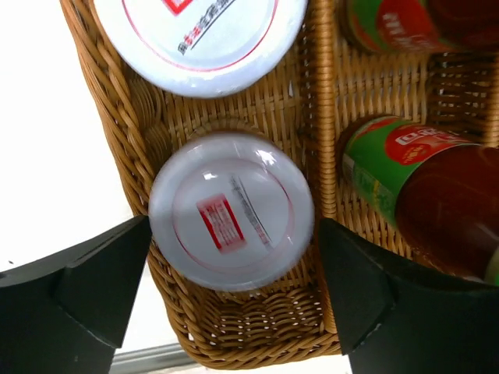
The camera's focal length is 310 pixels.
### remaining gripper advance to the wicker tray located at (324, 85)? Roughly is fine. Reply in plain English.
In the pointing direction, the distance still to close between the jaws and the wicker tray located at (324, 85) is 4 centimetres.

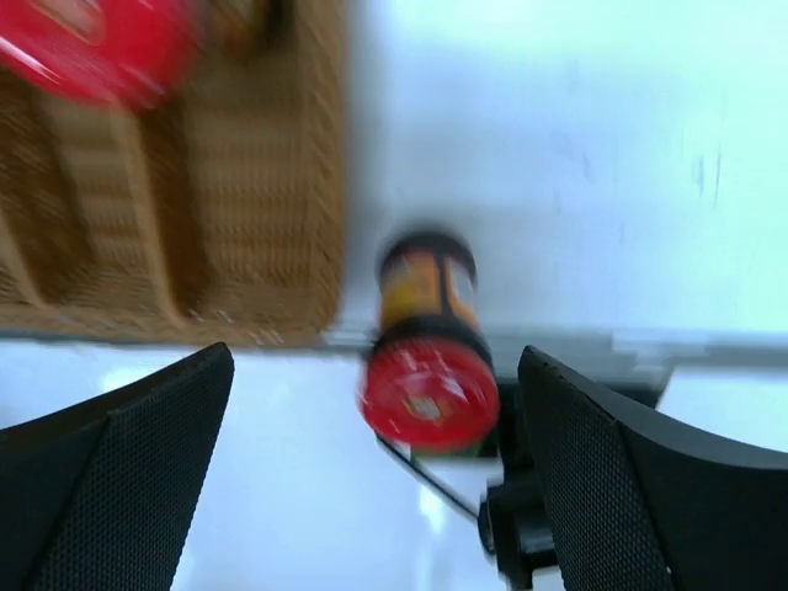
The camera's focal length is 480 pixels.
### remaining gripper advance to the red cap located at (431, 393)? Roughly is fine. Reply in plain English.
In the pointing direction, the distance still to close between the jaws and the red cap located at (431, 393) is 2 centimetres.

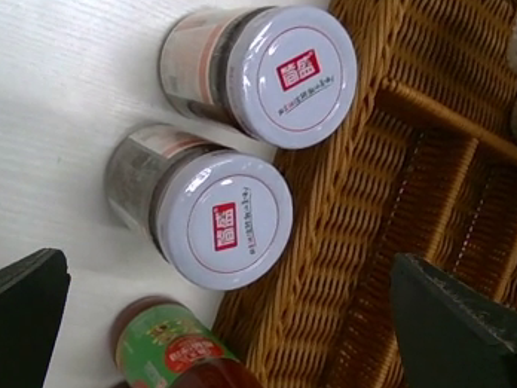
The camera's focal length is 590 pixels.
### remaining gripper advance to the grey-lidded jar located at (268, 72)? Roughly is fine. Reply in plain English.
In the pointing direction, the distance still to close between the jaws and the grey-lidded jar located at (268, 72) is 11 centimetres.

